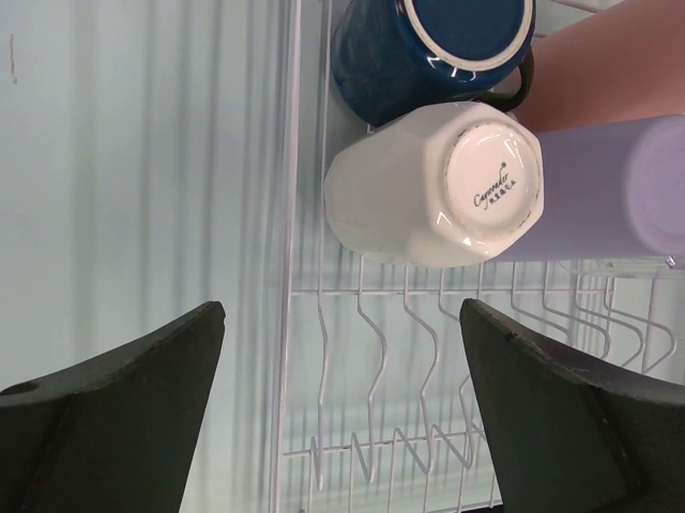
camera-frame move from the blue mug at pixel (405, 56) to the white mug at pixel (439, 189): 9 millimeters right, 67 millimeters down and 29 millimeters back
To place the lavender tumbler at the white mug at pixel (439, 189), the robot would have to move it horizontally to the left in the image.
